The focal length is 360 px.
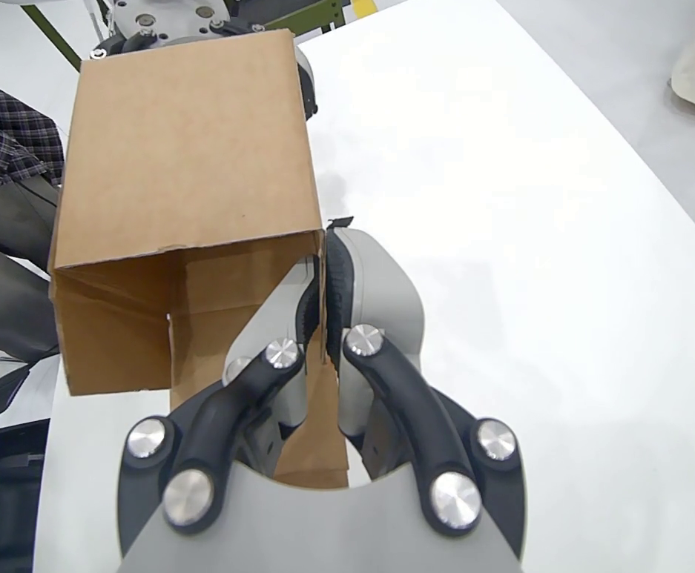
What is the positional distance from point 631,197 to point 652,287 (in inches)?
3.16

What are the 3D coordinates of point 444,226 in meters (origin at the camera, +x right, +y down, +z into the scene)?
(0.087, -0.056, 0.318)

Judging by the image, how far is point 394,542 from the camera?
0.056m

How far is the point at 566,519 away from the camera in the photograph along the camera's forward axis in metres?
0.225

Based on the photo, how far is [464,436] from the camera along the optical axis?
0.072 m

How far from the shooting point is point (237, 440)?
70 millimetres

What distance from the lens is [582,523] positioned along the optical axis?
0.730 feet

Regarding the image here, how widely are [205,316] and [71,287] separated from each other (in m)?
0.068

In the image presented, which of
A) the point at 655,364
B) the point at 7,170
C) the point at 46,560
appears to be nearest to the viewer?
the point at 655,364

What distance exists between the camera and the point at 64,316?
11.2 centimetres

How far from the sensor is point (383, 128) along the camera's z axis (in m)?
0.376

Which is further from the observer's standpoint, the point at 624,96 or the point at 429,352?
the point at 624,96

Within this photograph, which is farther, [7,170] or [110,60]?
[7,170]

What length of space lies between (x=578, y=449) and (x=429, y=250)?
7.07 inches

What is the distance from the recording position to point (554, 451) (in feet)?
0.788

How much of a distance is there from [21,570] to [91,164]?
33.03 inches

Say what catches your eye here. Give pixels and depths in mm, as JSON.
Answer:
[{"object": "brown cardboard carton", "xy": [186, 160], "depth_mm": 111}]

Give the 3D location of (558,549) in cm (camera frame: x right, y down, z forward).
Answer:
(12.9, 16.2, 22.1)
